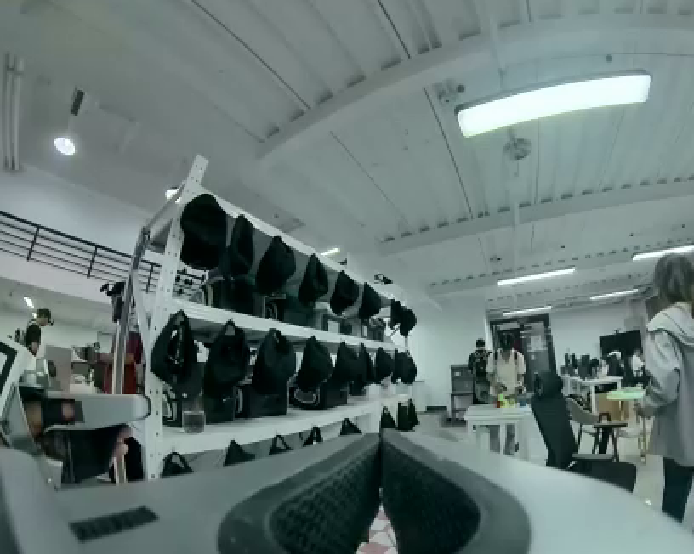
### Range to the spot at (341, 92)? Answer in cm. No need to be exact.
about 150 cm

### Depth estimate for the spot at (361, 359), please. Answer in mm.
about 1478 mm

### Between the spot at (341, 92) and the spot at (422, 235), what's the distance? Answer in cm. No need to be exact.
about 196 cm

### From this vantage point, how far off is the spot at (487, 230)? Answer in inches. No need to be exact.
about 103 in

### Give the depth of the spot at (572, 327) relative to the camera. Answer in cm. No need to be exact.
about 419 cm

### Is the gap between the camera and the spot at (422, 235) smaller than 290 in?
yes

